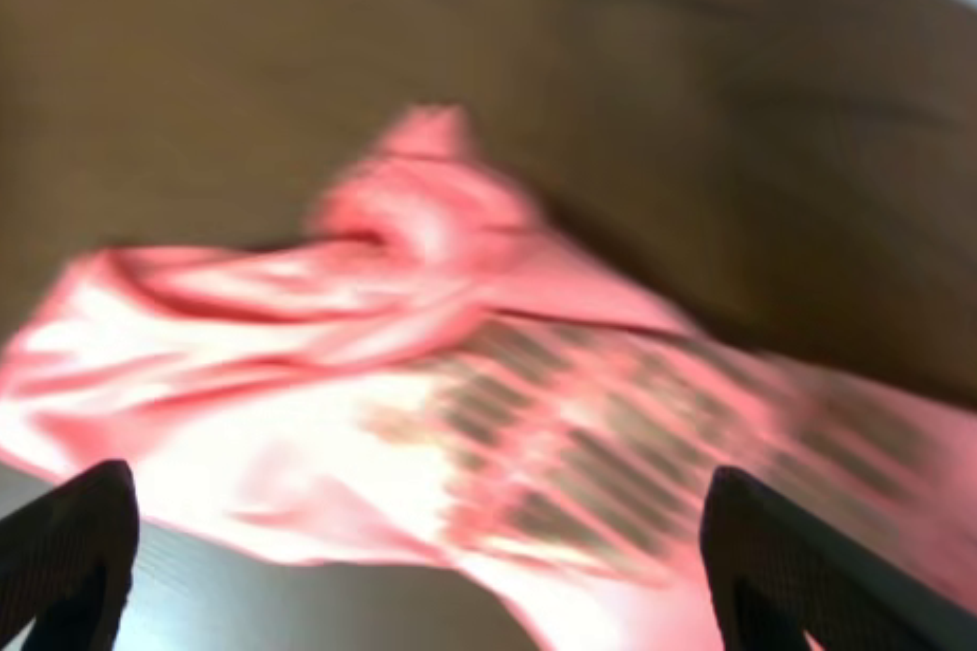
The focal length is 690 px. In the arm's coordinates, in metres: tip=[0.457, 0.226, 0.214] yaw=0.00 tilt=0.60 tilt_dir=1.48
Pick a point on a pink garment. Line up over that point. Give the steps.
Pink garment: at (404, 394)
Spot straight below the gripper: (392, 426)
Error right in the image ≈ 0.005 m
Error up in the image ≈ 0.014 m
Image right, in the arm's axes = (cos(yaw), sin(yaw)) = (cos(0.00), sin(0.00)) = (1.000, 0.000)
Image up, in the arm's axes = (-sin(yaw), cos(yaw)) = (0.000, 1.000)
Move = error right · image right + error up · image up = 0.005 · (1.000, 0.000) + 0.014 · (0.000, 1.000) = (0.005, 0.014) m
New position = tip + move = (0.457, 0.226) + (0.005, 0.014) = (0.462, 0.240) m
Length of the move = √(0.005² + 0.014²) = 0.015 m
Lined up already (within 0.02 m)? 0.015 < 0.02, so yes
